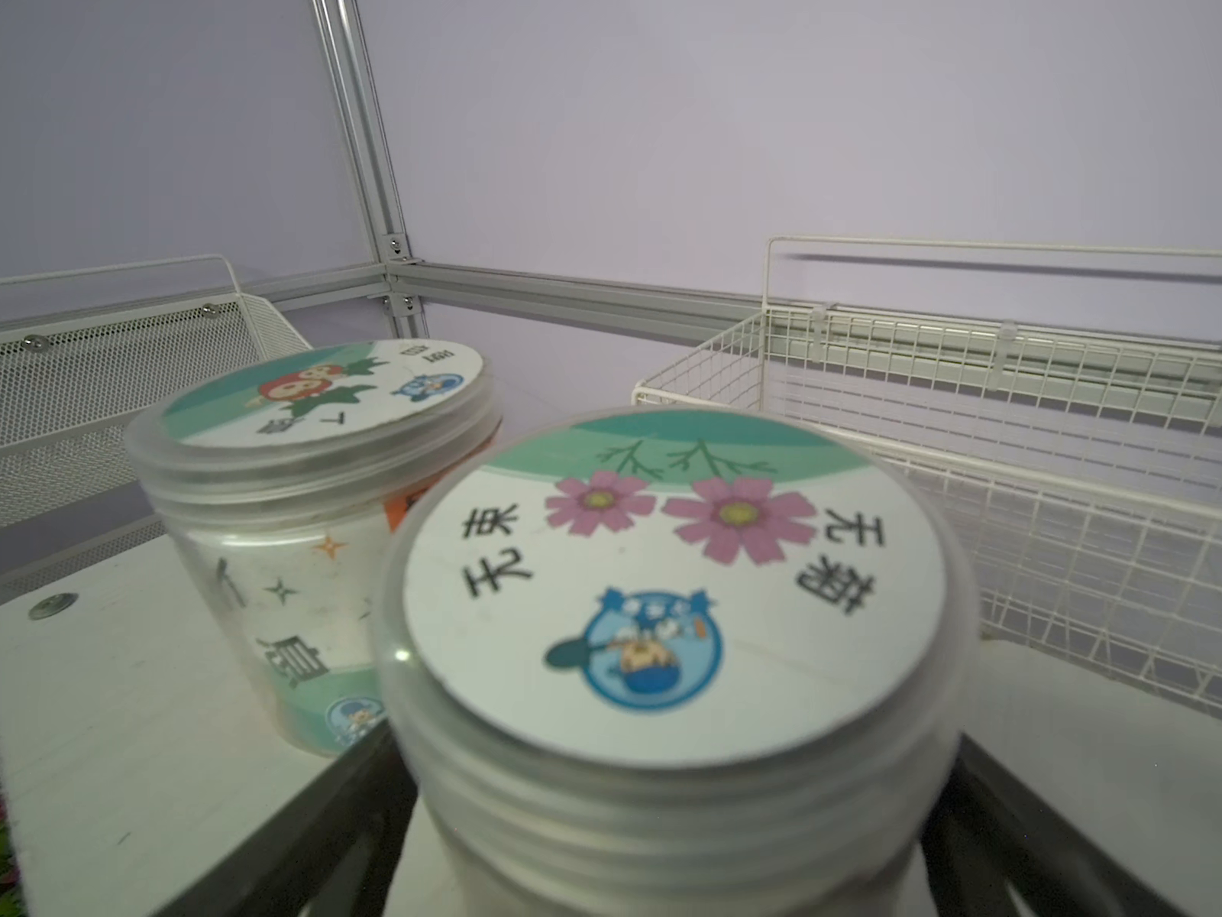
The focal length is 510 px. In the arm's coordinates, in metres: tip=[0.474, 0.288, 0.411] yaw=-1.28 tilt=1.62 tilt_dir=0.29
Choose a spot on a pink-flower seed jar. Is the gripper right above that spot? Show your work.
Pink-flower seed jar: at (674, 571)
Where the gripper would land: (656, 740)
Error right in the image ≈ 0.004 m
Error up in the image ≈ -0.014 m (as if seen from straight overhead; perspective puts the point's pixel above the landing spot)
Image right, in the arm's axes = (cos(yaw), sin(yaw)) = (cos(-1.28), sin(-1.28)) = (0.287, -0.958)
Image up, in the arm's axes = (-sin(yaw), cos(yaw)) = (0.958, 0.287)
Move = error right × image right + error up × image up = 0.004 × (0.287, -0.958) + (-0.014) × (0.958, 0.287) = (-0.012, -0.008) m
Goal = tip + move = (0.474, 0.288) + (-0.012, -0.008) = (0.462, 0.280) m
Distance to move = √((-0.012)² + (-0.008)²) = 0.014 m
Lined up (within 0.02 m)? 0.014 < 0.02, so yes
